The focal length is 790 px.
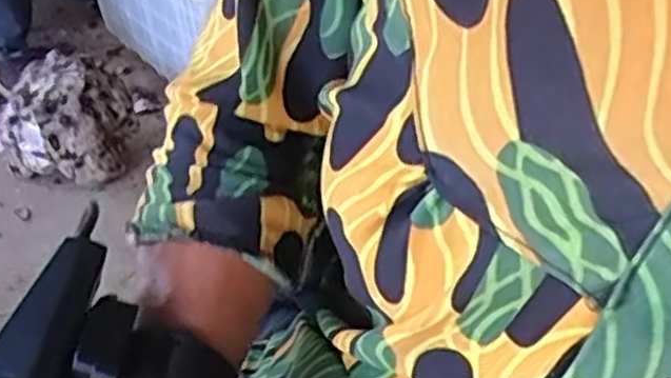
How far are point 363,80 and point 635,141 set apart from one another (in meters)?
0.090

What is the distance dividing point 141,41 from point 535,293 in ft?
4.446

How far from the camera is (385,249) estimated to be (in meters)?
0.229

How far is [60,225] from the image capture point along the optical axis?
111.0 cm

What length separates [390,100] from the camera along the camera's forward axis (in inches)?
8.83

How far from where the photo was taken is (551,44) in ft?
0.599

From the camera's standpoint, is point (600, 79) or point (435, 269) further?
point (435, 269)

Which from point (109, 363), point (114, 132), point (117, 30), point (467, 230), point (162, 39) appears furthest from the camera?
point (117, 30)

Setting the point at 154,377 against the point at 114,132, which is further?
the point at 114,132

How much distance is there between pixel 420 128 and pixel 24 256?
938 mm

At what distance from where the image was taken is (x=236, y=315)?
302 mm

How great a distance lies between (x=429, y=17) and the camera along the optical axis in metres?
0.210

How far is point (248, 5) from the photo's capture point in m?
0.300

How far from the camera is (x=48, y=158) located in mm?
1133

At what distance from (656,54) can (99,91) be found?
3.585 feet

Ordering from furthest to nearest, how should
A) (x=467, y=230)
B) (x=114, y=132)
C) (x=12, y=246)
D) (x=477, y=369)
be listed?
(x=114, y=132) → (x=12, y=246) → (x=477, y=369) → (x=467, y=230)

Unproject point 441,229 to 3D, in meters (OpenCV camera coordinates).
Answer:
(0.028, 0.011, 0.212)

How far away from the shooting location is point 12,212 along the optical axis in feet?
3.702

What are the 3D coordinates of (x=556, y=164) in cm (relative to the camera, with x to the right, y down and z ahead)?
(4.9, -0.5, 18.4)

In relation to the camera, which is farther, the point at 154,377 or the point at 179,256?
the point at 179,256

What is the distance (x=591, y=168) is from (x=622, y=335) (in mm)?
38

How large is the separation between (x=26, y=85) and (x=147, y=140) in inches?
8.26

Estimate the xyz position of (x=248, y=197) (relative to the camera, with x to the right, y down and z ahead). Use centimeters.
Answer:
(-3.5, 0.3, 31.6)
